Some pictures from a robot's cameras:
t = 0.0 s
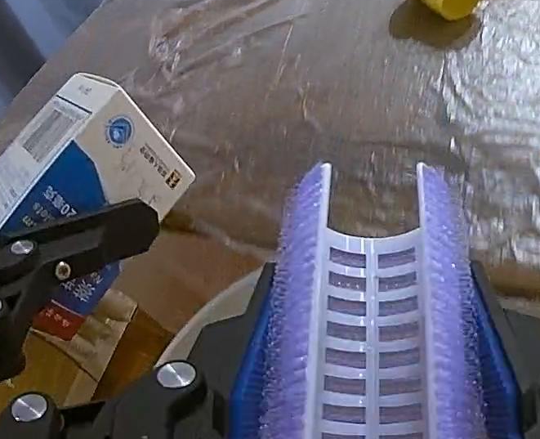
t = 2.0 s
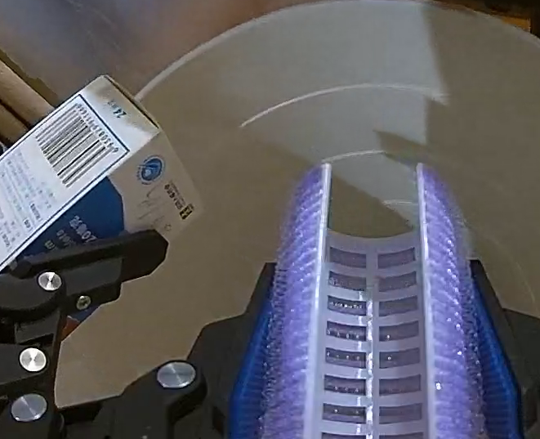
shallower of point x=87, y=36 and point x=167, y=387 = point x=167, y=387
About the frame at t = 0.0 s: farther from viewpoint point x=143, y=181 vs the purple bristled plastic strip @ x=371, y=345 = point x=143, y=181
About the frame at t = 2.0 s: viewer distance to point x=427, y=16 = 8in
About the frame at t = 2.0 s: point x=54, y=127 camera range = 6in
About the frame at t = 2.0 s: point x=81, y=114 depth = 6in
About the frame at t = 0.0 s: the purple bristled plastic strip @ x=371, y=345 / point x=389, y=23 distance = 8in
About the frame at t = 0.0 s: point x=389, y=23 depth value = 9in
